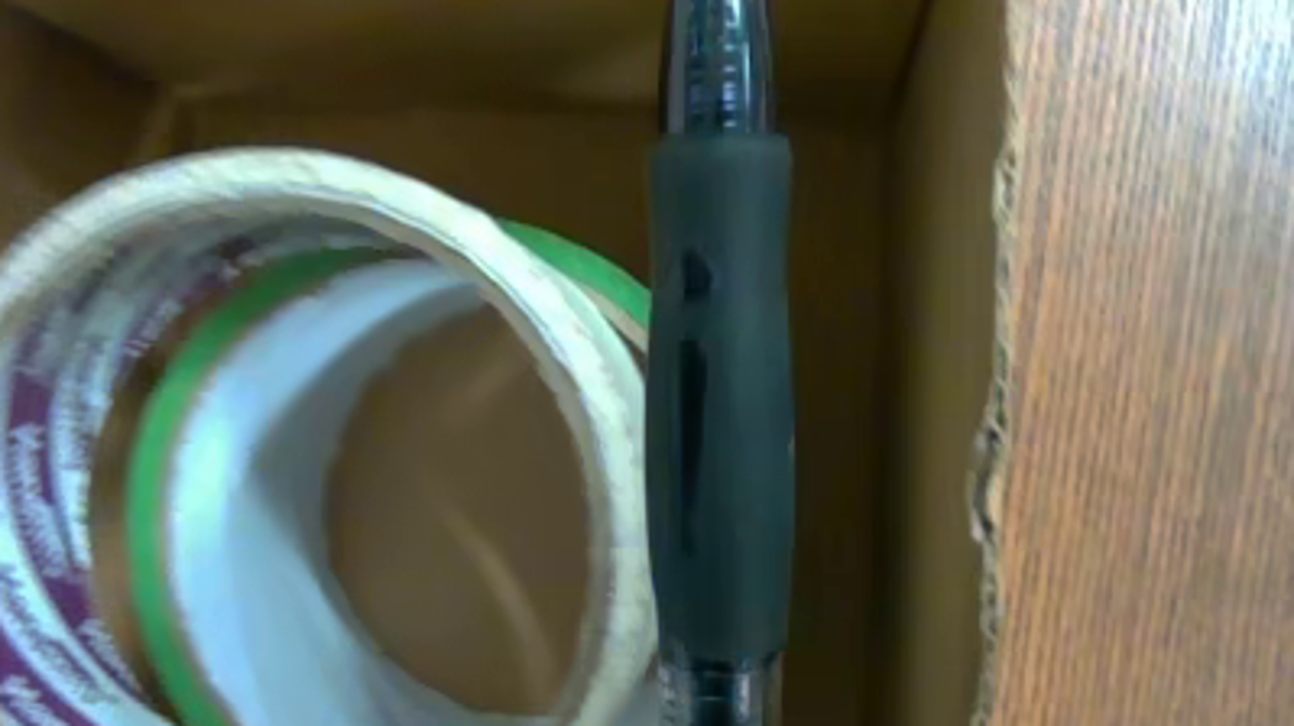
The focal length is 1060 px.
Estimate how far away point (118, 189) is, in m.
0.11
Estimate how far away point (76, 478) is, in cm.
13.7
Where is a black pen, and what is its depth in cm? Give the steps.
Location: (718, 422)
Endpoints: (647, 461), (792, 461)
Size in pixels = 792 − 647 = 145 px
Actual size ≈ 1.1 cm
Distance from the camera = focal length × actual size / size in pixels = 1060 × 1.1 / 145 = 8.0 cm
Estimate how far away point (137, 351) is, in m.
0.14
